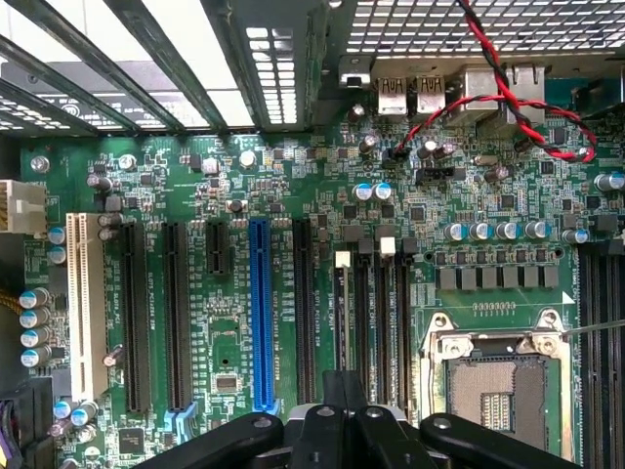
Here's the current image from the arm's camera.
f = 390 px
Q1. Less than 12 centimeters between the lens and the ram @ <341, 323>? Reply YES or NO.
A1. NO

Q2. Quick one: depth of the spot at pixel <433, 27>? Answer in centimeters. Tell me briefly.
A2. In this image, the depth of the spot at pixel <433, 27> is roughly 13 centimeters.

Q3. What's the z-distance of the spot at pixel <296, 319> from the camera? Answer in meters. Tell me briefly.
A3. The range from the camera to the spot at pixel <296, 319> is 0.18 meters.

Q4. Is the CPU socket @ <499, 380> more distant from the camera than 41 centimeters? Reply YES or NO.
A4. NO

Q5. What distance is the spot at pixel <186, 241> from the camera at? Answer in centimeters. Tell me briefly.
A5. The spot at pixel <186, 241> is at a depth of 19 centimeters.

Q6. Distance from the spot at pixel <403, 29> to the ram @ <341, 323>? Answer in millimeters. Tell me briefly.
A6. The spot at pixel <403, 29> lies at a distance from the ram @ <341, 323> of about 130 millimeters.

